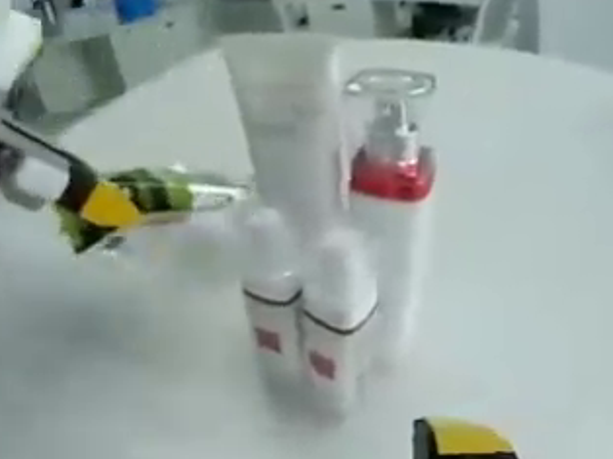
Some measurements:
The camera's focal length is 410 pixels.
Question: distance from the tall white tube @ (289, 129) to the red-collared pump bottle @ (393, 229)?
Answer: 6.7 cm

Question: quick q: the surface at (313, 436) under 12 cm from the cam?
Answer: no

Question: Looking at this photo, what's the depth of the red-collared pump bottle @ (393, 229)?
Answer: 19.1 cm

Question: Please tell me the depth of the tall white tube @ (289, 129) as seen from the camera.
Answer: 19.5 cm

